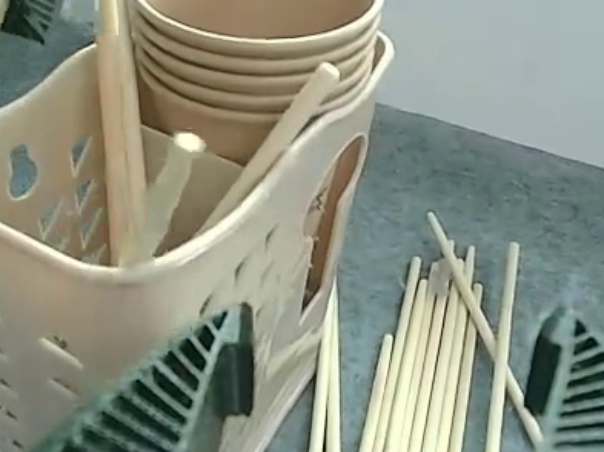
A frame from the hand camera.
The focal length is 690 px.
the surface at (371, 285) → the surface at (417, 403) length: 6.9 cm
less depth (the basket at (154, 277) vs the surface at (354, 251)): the basket at (154, 277)
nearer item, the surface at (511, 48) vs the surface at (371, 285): the surface at (371, 285)
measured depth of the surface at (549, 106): 48.1 cm
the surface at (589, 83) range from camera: 46.1 cm
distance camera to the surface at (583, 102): 47.1 cm
